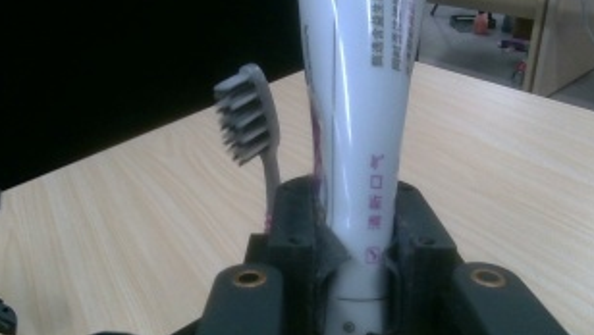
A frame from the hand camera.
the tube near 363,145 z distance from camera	8 cm.
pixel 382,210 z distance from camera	8 cm.
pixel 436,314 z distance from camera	7 cm.
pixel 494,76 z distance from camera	218 cm.
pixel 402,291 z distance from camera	8 cm.
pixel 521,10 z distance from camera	166 cm.
